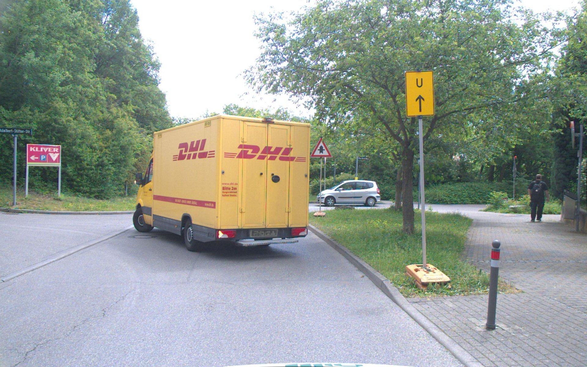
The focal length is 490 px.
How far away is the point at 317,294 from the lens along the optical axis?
6916 mm

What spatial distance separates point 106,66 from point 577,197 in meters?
26.7

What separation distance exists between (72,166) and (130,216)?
3.98m

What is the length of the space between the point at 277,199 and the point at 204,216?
4.96 ft

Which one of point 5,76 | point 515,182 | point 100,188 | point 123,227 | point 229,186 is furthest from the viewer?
point 515,182

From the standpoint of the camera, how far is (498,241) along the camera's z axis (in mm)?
12024

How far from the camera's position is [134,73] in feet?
102

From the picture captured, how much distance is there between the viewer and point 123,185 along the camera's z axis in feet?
89.2

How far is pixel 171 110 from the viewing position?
38602 mm

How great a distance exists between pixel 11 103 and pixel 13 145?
2.18m

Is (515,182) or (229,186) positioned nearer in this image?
(229,186)

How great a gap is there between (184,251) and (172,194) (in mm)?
1668

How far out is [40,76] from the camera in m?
20.1

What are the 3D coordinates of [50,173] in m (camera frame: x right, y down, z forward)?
(-10.63, -0.30, 21.20)

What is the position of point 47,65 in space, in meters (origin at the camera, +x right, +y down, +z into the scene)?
(-10.14, -4.42, 19.92)

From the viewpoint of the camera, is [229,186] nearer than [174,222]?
Yes

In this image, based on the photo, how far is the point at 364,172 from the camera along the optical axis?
123 ft

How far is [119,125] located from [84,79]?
324cm

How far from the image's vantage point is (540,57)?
1104 cm

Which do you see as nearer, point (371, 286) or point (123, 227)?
point (371, 286)

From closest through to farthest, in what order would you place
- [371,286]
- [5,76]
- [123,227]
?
[371,286]
[123,227]
[5,76]

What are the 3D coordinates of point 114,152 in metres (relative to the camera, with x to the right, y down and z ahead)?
(-8.46, -1.22, 22.66)

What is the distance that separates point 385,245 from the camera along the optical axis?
1009 centimetres
